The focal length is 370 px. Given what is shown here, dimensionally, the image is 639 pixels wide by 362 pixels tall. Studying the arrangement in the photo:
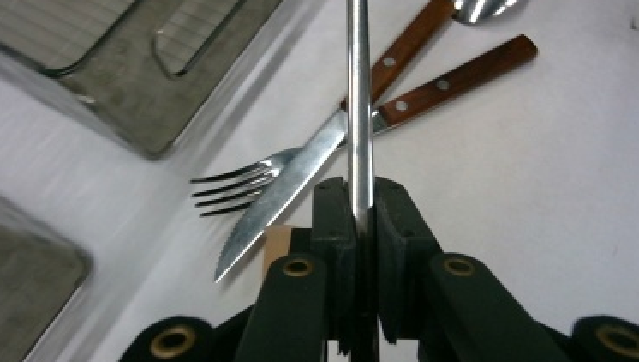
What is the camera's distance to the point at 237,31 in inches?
8.14

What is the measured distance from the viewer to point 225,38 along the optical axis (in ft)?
0.66

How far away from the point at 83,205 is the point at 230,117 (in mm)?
89

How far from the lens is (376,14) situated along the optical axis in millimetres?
232

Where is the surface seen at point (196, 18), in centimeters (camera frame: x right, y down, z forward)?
(-5.7, -7.5, 17.3)

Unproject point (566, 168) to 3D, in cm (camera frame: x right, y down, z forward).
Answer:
(12.8, -0.6, 19.0)

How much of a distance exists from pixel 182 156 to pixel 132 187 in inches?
1.17

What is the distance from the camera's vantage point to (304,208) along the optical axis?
18.9 cm

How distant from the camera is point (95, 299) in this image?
0.580ft

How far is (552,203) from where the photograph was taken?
184 mm

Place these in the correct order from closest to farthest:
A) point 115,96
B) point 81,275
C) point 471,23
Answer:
1. point 115,96
2. point 81,275
3. point 471,23

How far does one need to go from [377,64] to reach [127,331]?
0.601 feet

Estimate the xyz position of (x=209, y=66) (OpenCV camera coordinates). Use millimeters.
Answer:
(-58, -61, 199)

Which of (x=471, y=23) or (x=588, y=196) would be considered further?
(x=471, y=23)

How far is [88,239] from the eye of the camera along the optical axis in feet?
0.61

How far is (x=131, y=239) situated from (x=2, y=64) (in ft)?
0.31

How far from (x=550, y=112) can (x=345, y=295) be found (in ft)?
0.61

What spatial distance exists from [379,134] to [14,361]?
0.20 meters

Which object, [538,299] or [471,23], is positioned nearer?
[538,299]

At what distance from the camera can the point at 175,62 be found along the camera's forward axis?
0.569 feet

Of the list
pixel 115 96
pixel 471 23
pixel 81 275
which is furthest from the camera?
pixel 471 23

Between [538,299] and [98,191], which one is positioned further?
[98,191]

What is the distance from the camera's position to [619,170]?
188 millimetres
